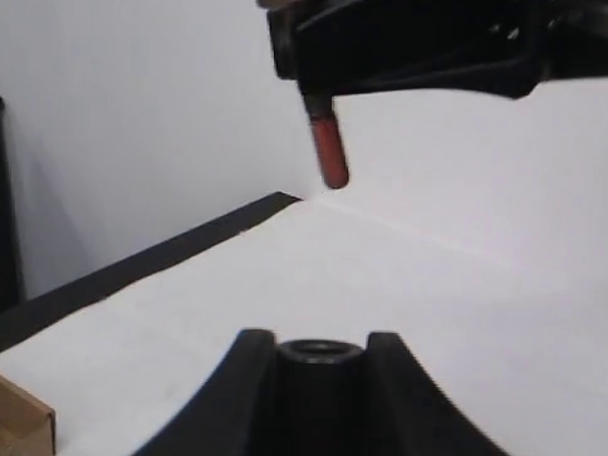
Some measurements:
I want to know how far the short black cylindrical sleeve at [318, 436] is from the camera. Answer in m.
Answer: Looks like 0.10 m.
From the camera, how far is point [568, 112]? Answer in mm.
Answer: It's roughly 703 mm from the lens.
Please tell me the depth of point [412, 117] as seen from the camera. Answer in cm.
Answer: About 81 cm from the camera.
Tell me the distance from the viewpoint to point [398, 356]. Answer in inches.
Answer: Maybe 4 in.
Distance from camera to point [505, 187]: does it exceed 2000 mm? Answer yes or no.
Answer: no
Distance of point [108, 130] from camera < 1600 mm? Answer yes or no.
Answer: yes
